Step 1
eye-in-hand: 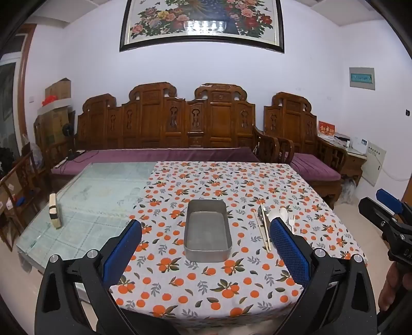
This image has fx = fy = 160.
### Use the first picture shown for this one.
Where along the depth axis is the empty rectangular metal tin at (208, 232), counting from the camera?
0.46 meters

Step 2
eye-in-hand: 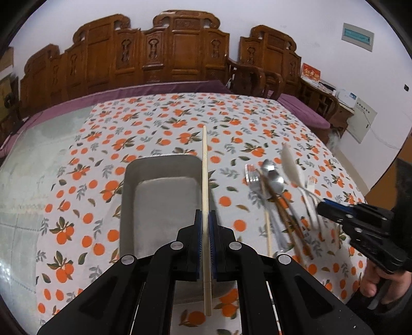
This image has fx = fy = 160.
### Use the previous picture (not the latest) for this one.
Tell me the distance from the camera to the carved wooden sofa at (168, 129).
1.51 meters

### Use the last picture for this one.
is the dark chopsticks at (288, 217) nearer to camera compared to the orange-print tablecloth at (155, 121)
Yes

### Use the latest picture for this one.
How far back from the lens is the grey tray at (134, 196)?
0.24 meters

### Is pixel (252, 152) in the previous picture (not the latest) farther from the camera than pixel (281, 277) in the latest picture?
Yes

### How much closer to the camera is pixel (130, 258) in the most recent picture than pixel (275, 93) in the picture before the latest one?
1.36 meters

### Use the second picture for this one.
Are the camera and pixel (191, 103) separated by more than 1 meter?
No

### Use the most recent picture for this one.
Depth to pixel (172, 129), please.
0.39 meters

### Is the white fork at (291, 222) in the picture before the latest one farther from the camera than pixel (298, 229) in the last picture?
Yes

